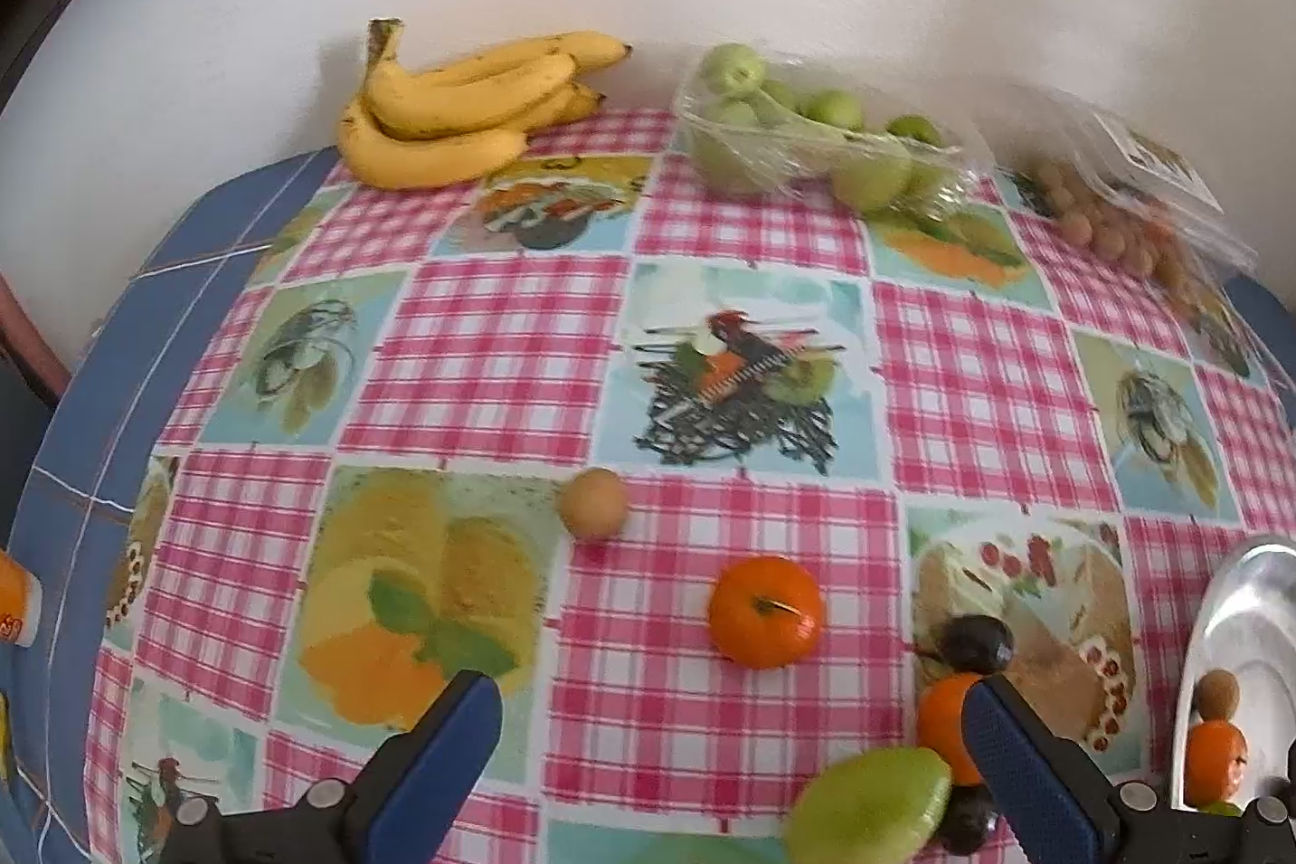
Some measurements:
* **width of the brown fruit located at [592, 503] in scene (centimetres):** 2.5
* **estimated depth of the green mango located at [865, 813] (centimetres):** 13.7
* **the brown fruit located at [592, 503] camera range (centimetres):** 18.8
